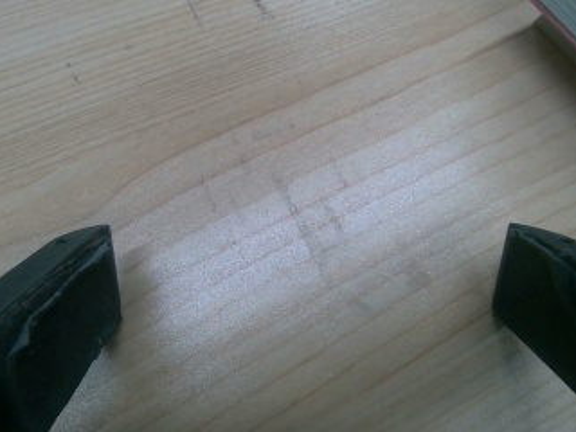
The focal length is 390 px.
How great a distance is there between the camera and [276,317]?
3.78 inches

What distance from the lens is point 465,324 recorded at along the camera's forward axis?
9.8 centimetres

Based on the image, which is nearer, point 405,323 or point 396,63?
point 405,323

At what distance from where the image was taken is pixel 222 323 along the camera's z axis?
0.10 m

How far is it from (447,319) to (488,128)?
5.7 centimetres

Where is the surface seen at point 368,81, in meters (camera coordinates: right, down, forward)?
(0.024, -0.041, 0.120)

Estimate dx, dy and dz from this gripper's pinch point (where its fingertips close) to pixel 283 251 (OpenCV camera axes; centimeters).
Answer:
(-0.5, 0.3, -1.2)

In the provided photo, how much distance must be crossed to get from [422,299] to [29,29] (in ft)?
0.47

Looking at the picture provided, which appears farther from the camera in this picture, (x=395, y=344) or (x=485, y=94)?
(x=485, y=94)

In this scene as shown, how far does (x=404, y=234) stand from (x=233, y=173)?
4.9 cm

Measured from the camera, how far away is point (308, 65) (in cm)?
12.0

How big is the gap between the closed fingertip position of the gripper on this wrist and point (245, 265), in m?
0.02

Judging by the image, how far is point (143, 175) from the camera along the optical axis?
0.11 metres

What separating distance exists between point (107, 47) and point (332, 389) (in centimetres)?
11.8

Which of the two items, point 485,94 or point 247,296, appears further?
point 485,94

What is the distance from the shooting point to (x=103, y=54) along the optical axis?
118mm

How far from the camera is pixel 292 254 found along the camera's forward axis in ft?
0.33

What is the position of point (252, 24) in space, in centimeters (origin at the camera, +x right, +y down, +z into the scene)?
(-1.1, -6.2, 12.4)

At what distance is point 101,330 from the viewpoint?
0.08 metres

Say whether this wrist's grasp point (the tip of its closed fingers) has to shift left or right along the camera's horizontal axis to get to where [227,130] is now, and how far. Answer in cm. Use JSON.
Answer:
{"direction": "left", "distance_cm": 2.1}

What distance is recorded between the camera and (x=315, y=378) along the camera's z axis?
92 millimetres

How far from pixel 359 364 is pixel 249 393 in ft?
0.09

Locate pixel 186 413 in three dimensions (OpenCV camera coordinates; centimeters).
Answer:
(-2.4, 4.6, 8.8)

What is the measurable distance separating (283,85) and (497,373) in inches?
3.74

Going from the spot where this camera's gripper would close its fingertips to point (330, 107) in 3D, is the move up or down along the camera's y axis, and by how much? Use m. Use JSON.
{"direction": "up", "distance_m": 0.039}
